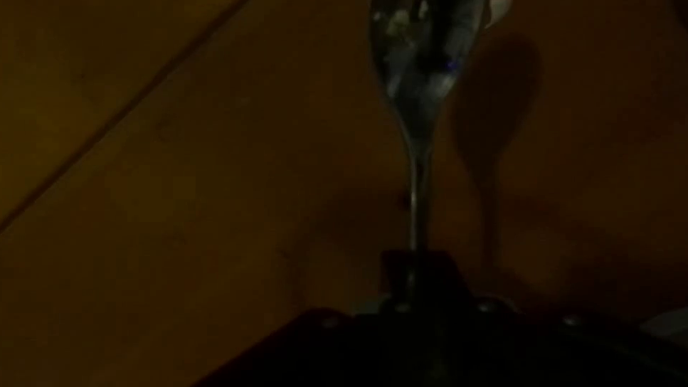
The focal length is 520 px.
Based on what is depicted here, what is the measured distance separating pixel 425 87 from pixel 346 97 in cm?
6.3

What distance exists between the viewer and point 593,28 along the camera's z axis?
21.1 centimetres

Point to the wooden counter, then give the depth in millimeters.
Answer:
(114, 259), 215 millimeters

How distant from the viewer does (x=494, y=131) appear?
0.729 ft

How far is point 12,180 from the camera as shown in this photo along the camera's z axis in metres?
0.194

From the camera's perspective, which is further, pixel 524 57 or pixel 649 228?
pixel 649 228

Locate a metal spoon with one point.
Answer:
(424, 60)

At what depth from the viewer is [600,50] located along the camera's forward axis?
0.709 ft

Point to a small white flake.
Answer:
[497,11]

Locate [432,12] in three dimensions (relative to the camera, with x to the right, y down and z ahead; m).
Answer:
(0.023, -0.047, 0.140)

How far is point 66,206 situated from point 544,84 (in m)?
0.198

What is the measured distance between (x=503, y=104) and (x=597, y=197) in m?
0.071

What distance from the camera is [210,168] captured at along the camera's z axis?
0.206 metres

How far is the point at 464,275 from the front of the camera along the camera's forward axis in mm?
252

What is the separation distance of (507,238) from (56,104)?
19.8cm

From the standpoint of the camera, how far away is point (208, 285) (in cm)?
22.8

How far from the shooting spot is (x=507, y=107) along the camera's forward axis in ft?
0.719

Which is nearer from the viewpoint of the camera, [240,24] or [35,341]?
[240,24]

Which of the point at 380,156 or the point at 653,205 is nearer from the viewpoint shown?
the point at 380,156

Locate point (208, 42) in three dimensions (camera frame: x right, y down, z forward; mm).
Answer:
(-48, -54, 187)
